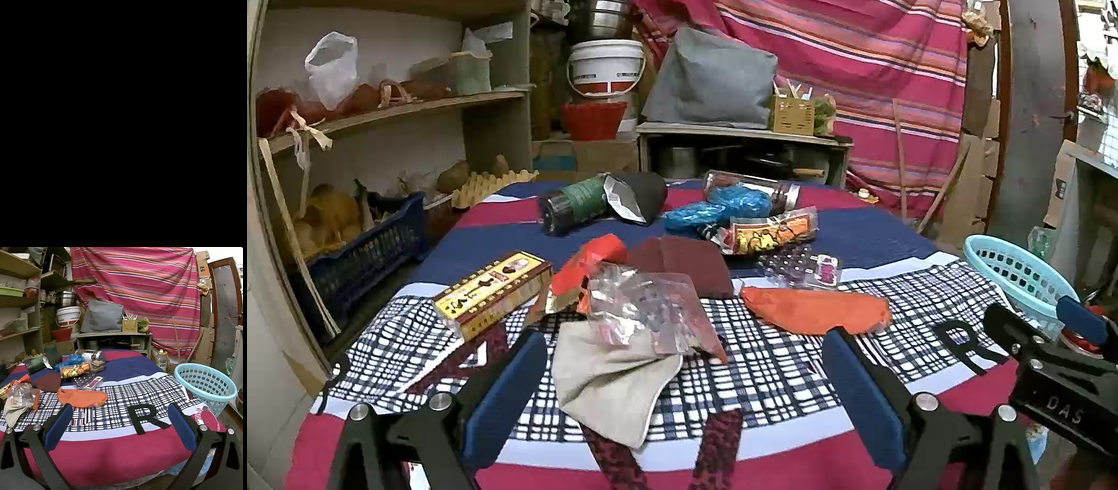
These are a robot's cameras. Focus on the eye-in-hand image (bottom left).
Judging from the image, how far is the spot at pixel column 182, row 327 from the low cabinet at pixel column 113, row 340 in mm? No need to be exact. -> 1064 mm
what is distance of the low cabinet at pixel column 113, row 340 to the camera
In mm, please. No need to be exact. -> 1268 mm
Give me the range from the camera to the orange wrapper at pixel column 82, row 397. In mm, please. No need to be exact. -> 260 mm
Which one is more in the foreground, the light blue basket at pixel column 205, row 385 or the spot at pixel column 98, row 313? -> The light blue basket at pixel column 205, row 385
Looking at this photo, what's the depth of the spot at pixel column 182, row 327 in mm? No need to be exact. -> 1482 mm
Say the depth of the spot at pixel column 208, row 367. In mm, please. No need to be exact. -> 391 mm
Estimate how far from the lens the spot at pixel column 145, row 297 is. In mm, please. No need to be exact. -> 1283 mm
